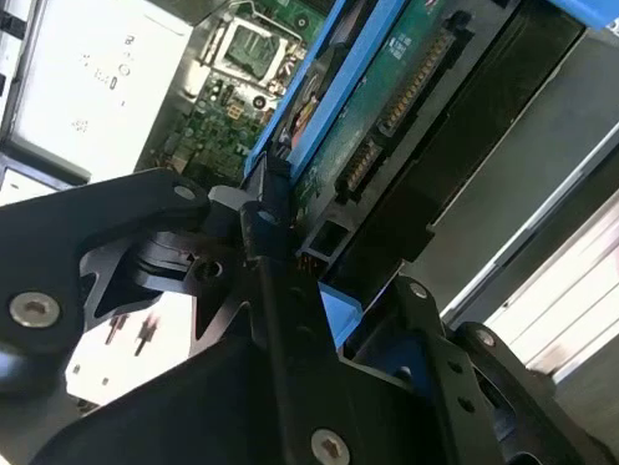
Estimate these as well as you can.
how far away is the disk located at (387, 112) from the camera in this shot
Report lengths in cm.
11.4 centimeters.

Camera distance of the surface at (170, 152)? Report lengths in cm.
45.2 centimeters.

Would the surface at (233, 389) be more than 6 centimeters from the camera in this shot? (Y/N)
Y.

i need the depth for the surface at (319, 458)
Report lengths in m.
0.064 meters.

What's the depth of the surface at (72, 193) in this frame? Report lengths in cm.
9.4 centimeters.

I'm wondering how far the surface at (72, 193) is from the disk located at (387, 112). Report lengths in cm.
7.0 centimeters.

